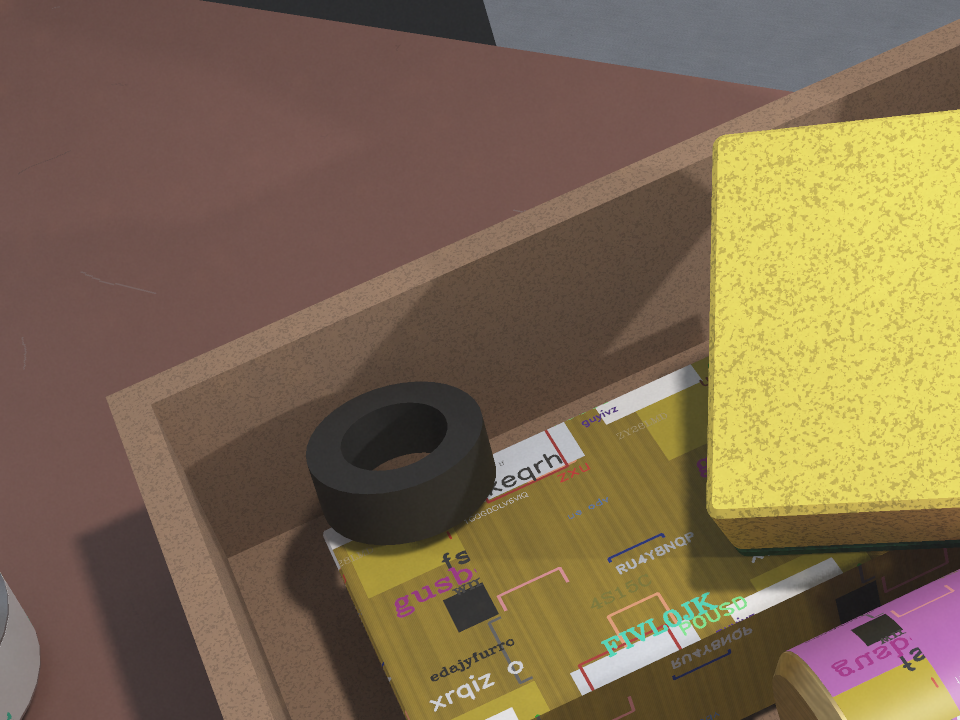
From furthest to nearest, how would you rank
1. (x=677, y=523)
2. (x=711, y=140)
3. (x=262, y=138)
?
(x=262, y=138), (x=711, y=140), (x=677, y=523)

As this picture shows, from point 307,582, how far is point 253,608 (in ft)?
0.061

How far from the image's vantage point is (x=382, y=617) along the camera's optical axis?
602 mm

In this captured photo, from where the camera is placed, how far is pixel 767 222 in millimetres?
578

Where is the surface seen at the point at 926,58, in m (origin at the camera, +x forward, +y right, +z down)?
(0.667, 0.139, -0.094)

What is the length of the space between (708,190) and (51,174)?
318 millimetres

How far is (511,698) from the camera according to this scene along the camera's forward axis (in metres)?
0.569

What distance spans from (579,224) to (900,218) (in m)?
0.121

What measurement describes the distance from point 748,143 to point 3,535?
296 mm

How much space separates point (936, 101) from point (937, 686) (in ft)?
0.789

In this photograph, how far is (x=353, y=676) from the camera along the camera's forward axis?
2.102ft

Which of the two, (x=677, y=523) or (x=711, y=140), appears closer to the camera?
(x=677, y=523)

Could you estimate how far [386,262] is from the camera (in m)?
0.778

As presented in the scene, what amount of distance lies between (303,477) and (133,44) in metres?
0.313

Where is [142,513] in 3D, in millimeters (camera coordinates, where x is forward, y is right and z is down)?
(716, -113, 51)

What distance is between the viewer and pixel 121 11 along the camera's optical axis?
944 millimetres

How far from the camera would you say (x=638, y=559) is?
23.37 inches

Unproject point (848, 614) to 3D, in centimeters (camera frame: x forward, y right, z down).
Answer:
(58.2, 10.0, 6.9)

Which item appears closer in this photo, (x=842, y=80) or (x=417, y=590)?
(x=417, y=590)

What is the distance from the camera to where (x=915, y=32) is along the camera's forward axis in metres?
2.284

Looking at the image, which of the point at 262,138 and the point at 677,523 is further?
the point at 262,138

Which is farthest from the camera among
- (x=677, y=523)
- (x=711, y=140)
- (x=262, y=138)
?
(x=262, y=138)

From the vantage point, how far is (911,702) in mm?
499
